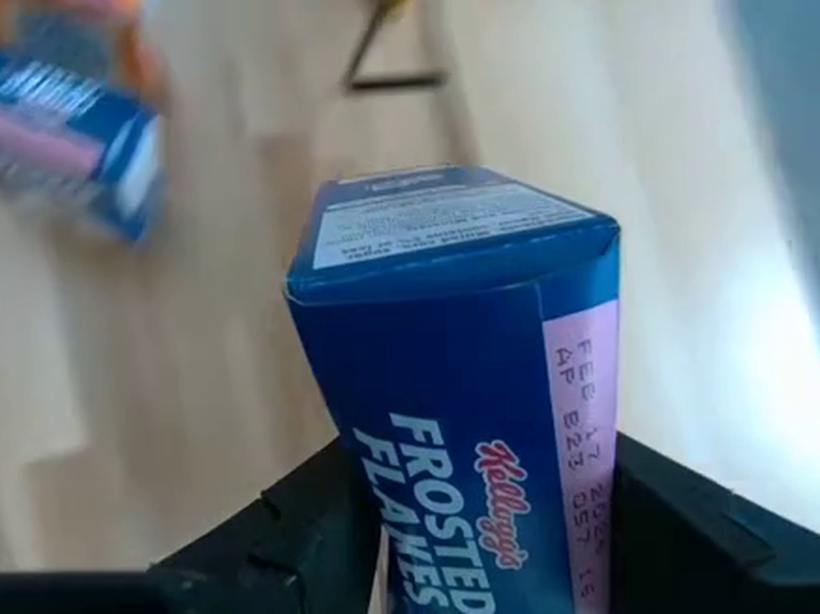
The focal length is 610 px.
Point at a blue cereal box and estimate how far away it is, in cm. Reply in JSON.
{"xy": [464, 357], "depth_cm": 6.9}
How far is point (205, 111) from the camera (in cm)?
39.8
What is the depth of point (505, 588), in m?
0.083
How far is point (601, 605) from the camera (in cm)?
8.9
